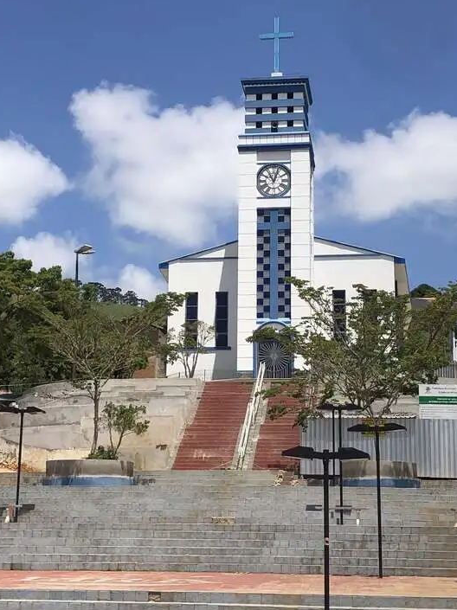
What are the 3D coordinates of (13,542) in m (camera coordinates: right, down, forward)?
(-3.99, 4.42, 16.68)

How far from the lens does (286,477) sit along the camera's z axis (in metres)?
26.2

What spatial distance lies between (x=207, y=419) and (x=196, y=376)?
45.9 ft

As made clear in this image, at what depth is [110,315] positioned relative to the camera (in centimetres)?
3406

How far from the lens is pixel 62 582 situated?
43.7 ft

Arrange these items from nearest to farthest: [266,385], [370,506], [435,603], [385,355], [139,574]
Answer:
[435,603] < [139,574] < [370,506] < [385,355] < [266,385]

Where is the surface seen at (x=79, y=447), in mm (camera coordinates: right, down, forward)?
(-5306, 5073, 31863)

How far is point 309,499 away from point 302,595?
29.1ft

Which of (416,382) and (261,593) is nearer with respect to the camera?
(261,593)

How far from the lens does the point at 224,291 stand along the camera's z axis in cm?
5099

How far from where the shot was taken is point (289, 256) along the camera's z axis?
158ft

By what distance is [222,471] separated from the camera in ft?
87.1

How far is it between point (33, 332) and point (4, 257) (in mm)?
5660

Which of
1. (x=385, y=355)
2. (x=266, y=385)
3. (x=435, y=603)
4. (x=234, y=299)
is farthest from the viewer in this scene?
(x=234, y=299)

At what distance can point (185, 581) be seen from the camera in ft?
44.7

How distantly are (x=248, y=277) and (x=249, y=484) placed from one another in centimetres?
2508

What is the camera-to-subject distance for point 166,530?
56.5 ft

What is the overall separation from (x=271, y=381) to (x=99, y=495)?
1922 cm

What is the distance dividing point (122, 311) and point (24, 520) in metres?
51.6

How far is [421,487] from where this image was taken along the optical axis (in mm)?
22955

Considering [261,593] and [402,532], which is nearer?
[261,593]

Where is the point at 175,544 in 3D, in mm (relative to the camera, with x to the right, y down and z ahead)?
(-980, 4413, 16551)

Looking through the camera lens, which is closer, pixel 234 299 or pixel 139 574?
pixel 139 574
